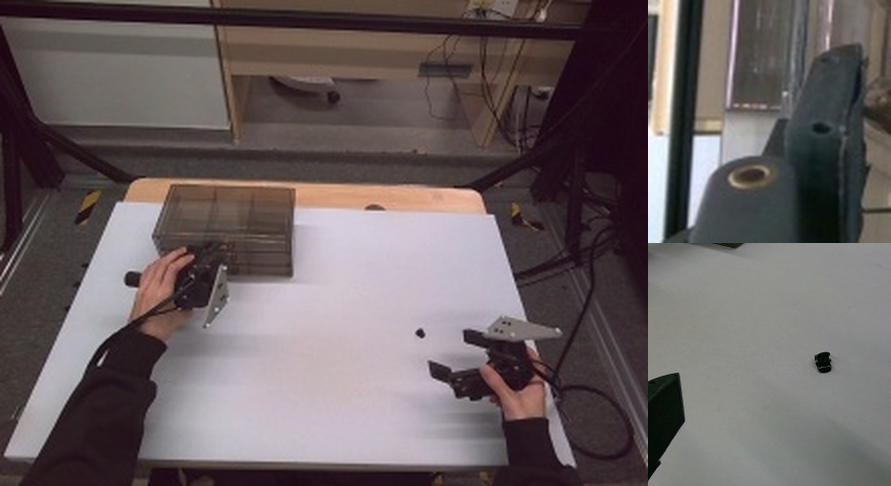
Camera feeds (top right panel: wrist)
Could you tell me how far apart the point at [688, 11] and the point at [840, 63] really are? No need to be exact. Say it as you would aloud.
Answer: ninety-one centimetres
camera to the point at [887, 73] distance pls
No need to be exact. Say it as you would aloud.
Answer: ten centimetres
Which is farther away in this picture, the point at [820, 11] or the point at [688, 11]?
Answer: the point at [688, 11]
